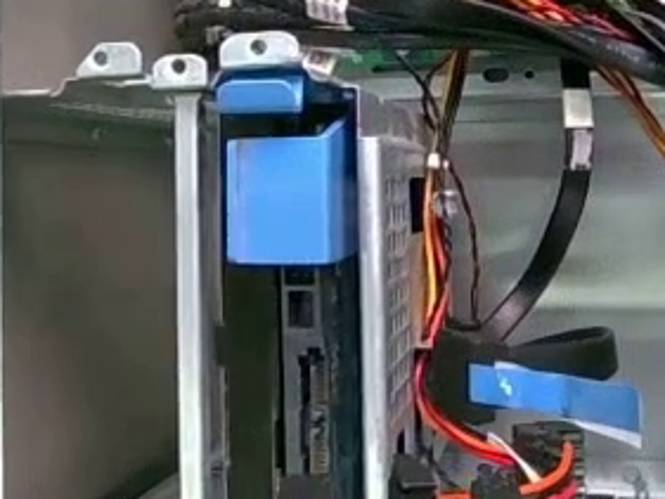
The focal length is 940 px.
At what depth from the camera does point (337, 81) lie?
199 millimetres

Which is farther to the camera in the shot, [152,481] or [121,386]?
[152,481]

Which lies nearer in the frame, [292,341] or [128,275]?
[292,341]

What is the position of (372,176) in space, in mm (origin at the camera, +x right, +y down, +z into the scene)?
(9, -16, 200)

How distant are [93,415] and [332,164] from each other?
0.130 m

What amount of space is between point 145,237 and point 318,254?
14.4 cm

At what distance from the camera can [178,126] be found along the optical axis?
20.1cm

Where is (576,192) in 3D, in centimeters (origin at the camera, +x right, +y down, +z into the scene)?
(7.1, -1.7, 27.1)

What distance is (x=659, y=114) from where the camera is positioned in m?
0.318

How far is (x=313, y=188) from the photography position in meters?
0.192

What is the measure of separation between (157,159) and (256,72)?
5.66 inches

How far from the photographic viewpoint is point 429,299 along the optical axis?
270mm

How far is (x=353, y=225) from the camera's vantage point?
205 millimetres

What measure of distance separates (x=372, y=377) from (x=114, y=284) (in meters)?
0.126

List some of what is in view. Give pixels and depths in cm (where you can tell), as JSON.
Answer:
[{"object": "red-and-yellow wires", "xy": [472, 448]}, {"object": "disk", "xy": [289, 211], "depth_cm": 19.3}]

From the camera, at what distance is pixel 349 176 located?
0.666 ft

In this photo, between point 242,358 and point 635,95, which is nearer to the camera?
point 242,358

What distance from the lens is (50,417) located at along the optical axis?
10.13 inches
